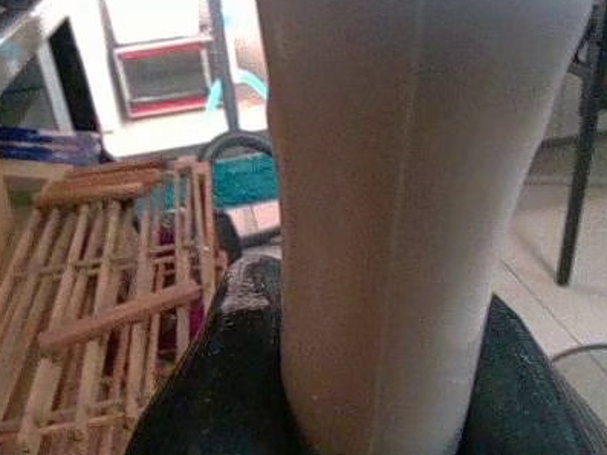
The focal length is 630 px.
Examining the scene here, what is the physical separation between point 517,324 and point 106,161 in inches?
47.17

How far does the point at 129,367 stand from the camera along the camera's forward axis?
0.588 meters

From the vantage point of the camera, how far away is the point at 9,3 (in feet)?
3.669

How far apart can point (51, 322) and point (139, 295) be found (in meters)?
0.096

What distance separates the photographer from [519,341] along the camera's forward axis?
7.1 centimetres

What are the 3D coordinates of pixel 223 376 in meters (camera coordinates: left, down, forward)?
(0.008, 0.015, 0.062)

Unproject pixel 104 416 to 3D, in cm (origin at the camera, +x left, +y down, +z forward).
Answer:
(17.5, 16.6, 54.9)

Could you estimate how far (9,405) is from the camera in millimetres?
579

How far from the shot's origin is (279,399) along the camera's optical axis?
0.062 metres

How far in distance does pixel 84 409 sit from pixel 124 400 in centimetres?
3.5

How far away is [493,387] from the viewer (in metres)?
0.065

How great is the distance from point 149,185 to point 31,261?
0.661 ft

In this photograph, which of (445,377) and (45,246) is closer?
(445,377)

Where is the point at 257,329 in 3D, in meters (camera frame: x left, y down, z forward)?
(0.005, 0.011, 0.068)

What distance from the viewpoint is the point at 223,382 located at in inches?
2.43

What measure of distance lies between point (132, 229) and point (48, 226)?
120 mm

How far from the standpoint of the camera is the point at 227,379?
0.062 m

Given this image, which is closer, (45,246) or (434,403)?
(434,403)

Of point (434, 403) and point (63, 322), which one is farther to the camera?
point (63, 322)

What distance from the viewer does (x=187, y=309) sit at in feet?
2.151
